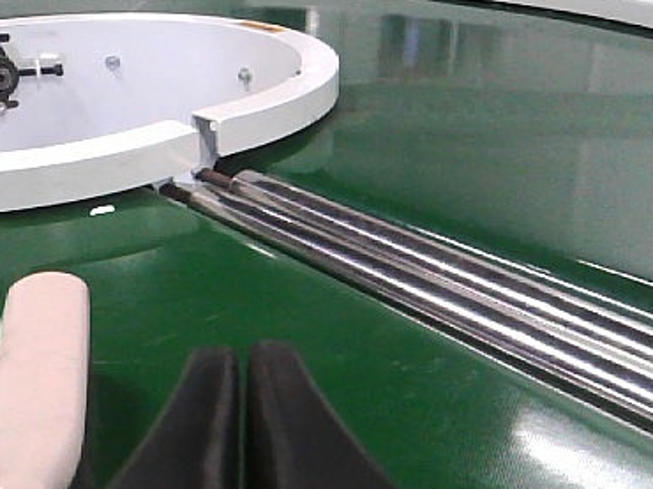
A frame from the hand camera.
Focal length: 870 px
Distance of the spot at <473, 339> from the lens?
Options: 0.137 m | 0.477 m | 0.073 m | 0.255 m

0.477 m

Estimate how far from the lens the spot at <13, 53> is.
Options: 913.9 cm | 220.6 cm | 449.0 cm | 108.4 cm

108.4 cm

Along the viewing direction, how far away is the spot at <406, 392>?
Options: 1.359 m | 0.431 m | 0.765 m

0.431 m

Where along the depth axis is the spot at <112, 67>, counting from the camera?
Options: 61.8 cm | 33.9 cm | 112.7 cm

112.7 cm

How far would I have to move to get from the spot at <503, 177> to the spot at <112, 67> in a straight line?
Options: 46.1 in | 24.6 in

24.6 in

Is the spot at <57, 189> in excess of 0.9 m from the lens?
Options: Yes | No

No

